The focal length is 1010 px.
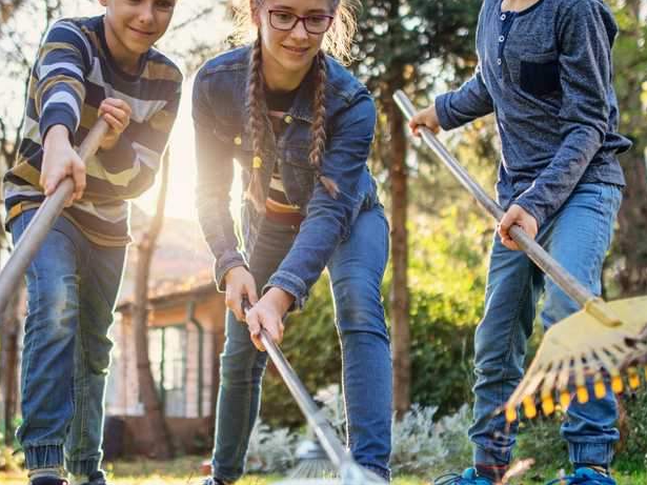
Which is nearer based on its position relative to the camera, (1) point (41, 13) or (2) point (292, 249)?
(2) point (292, 249)

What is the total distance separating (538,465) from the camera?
275 inches

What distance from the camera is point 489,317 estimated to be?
3.57 meters

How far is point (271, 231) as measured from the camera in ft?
12.3

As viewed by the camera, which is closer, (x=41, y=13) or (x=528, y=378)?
(x=528, y=378)

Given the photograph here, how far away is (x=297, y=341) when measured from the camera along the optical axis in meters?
13.5

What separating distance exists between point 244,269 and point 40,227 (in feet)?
3.13

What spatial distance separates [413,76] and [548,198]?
7.28 meters

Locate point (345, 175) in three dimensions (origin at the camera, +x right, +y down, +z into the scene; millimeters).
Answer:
(77, -237, 3571)

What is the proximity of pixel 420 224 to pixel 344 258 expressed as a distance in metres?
17.0

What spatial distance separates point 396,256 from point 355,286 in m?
6.82

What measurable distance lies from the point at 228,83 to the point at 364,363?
1127mm

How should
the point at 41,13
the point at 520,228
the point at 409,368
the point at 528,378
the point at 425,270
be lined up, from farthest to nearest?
the point at 425,270, the point at 41,13, the point at 409,368, the point at 520,228, the point at 528,378

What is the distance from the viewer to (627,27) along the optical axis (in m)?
14.3

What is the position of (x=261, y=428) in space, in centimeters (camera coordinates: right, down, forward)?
(-64, 191, 1024)

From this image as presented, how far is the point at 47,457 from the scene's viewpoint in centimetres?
329

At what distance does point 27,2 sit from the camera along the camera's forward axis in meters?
13.0

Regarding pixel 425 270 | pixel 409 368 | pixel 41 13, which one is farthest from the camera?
pixel 425 270

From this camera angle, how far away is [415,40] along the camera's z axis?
10105 mm

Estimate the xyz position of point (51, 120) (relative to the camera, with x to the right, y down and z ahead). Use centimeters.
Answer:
(-87, -39, 319)

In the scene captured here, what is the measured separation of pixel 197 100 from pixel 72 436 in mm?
1361

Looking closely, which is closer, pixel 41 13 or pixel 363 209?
pixel 363 209

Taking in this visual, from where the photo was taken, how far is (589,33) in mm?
3457
